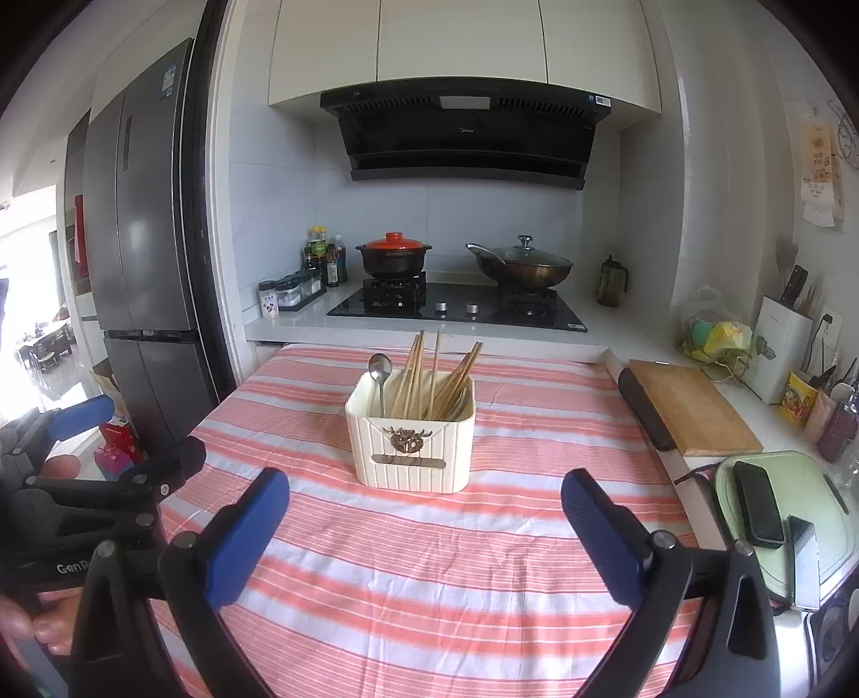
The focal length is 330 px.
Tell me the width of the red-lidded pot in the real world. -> Around 8.4 in, I'd say.
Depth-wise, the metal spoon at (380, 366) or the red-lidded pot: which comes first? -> The metal spoon, I think.
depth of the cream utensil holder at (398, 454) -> The depth is 16.2 in.
